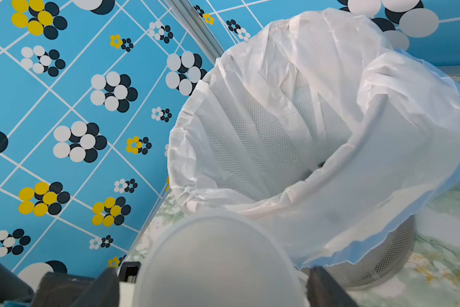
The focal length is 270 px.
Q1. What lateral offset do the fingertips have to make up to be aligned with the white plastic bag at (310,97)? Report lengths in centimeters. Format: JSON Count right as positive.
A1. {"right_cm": 14.1}

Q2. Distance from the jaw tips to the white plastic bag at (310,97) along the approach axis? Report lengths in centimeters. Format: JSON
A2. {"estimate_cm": 29.0}

